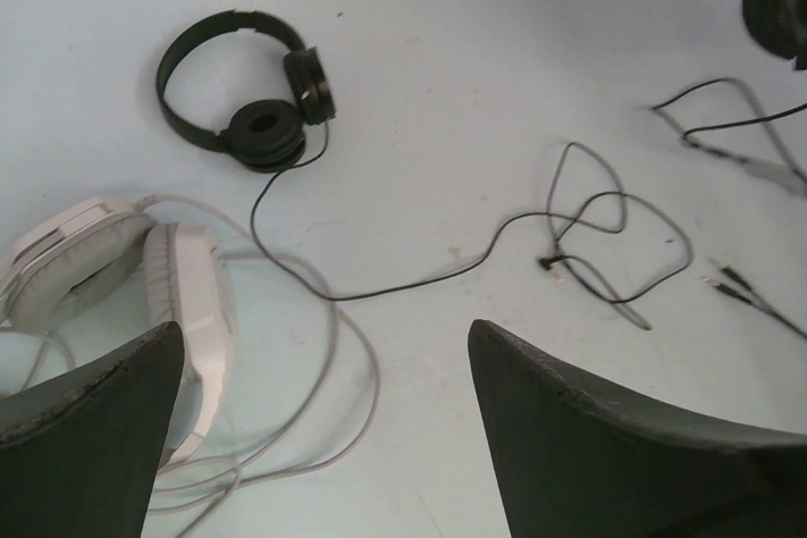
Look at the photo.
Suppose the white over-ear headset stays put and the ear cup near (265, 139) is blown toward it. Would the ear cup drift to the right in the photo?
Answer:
no
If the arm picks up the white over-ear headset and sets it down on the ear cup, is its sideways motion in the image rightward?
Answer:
yes
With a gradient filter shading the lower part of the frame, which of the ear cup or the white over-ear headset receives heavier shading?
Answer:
the white over-ear headset
